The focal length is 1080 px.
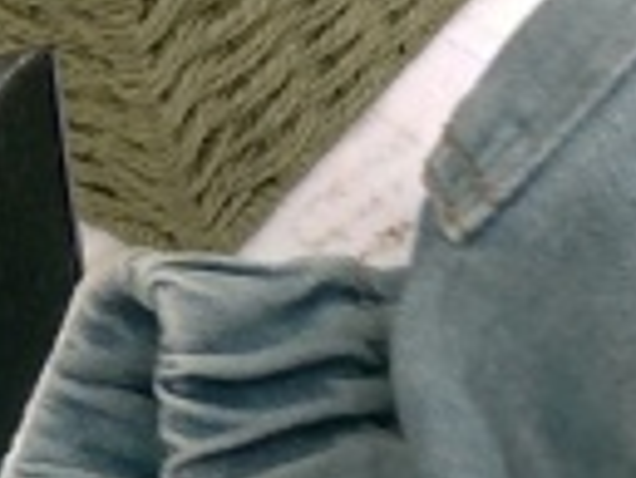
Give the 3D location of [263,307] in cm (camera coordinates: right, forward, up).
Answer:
(-0.9, 19.3, -1.2)

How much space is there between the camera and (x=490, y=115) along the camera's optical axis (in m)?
0.165

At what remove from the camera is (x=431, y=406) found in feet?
0.503

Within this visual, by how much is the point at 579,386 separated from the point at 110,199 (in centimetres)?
13.2

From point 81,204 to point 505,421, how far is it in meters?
0.136

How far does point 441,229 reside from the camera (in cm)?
16.1

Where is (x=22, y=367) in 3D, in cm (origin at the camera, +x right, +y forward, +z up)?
(-2.6, 9.8, -1.1)

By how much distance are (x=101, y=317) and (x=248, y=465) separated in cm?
4.1

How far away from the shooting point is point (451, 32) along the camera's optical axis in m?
0.302

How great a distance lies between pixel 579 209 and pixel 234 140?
0.107 metres

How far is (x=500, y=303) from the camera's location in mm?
155

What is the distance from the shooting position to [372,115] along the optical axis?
28.3 centimetres

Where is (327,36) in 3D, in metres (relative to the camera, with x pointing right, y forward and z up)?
(0.003, 0.253, 0.048)

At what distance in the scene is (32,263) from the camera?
100 millimetres

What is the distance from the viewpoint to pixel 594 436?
0.491 feet

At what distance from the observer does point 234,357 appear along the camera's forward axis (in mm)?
185
